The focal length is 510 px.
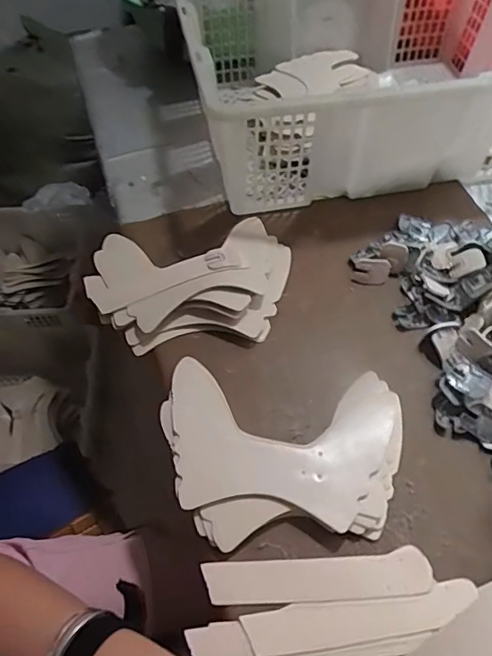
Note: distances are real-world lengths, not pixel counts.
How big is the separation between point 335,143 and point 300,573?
46.1cm

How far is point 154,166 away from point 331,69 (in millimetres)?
313

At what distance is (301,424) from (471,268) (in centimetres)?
26.5

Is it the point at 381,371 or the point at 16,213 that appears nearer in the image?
the point at 381,371

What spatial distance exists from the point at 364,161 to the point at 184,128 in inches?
11.61

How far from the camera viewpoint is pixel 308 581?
42.6cm

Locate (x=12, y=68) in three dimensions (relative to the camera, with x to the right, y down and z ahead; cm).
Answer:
(-65.9, -73.2, 144.8)

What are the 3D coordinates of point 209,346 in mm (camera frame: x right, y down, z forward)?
(-40, 20, 565)

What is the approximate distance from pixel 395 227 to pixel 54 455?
0.587 metres

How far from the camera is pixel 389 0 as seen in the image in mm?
792

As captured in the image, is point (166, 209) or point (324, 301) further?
point (166, 209)

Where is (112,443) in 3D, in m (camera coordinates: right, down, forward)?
(-0.318, 0.275, 1.227)

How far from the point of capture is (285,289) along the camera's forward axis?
599mm

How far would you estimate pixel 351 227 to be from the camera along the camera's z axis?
66.2 centimetres

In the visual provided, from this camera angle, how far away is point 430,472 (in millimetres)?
481

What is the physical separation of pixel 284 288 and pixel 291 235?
3.72 inches

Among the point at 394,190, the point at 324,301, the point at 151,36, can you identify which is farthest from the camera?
the point at 151,36

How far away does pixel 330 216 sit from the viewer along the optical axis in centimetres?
67.3

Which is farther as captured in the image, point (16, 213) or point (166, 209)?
point (16, 213)

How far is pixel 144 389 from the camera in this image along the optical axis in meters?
1.250

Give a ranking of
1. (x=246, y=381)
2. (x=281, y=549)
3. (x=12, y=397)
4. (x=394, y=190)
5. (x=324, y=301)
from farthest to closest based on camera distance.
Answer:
1. (x=12, y=397)
2. (x=394, y=190)
3. (x=324, y=301)
4. (x=246, y=381)
5. (x=281, y=549)

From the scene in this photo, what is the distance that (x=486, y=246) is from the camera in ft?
1.909

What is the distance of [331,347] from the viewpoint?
564 mm
